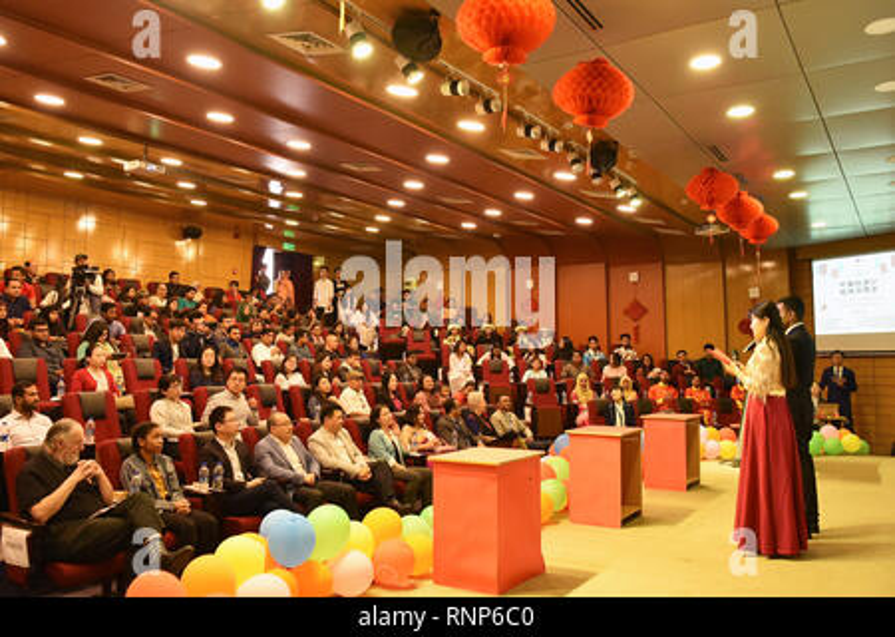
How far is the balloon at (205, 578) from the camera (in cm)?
292.8
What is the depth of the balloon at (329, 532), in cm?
330.0
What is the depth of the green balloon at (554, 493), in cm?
494.9
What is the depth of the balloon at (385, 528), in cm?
382.0
